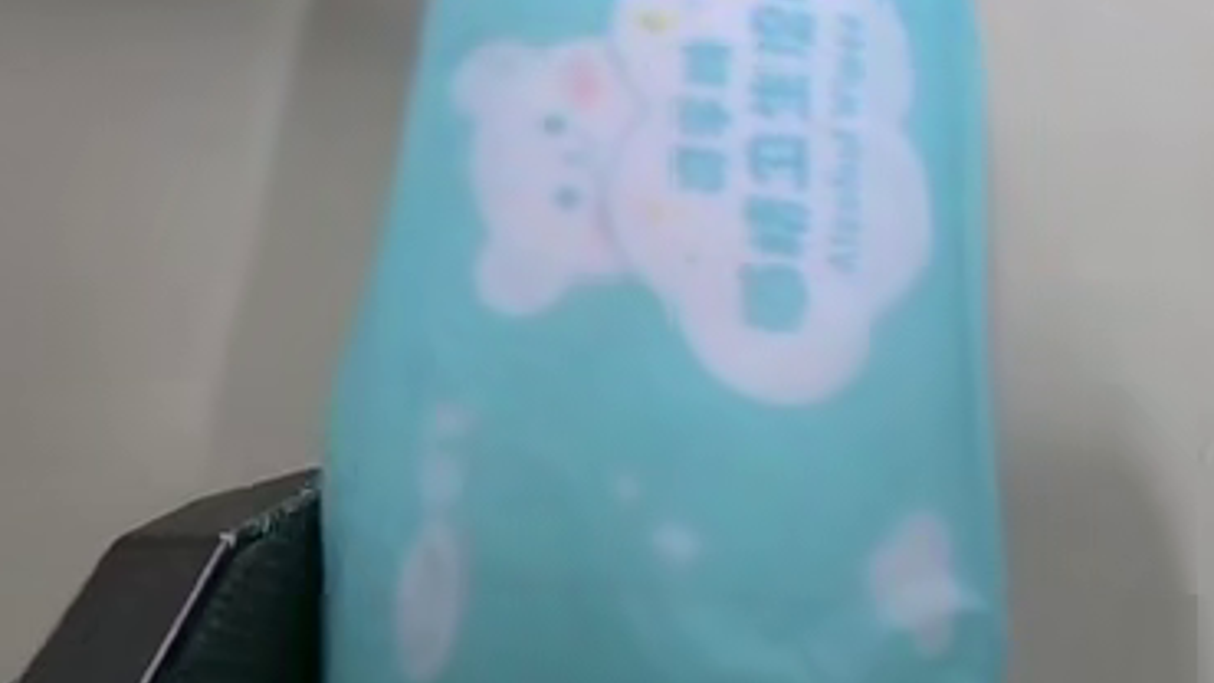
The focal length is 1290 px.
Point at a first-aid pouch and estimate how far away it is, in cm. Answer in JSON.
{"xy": [661, 510], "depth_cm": 8.1}
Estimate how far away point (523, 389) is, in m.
0.085
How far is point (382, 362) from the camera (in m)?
0.086
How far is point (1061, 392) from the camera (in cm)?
11.2
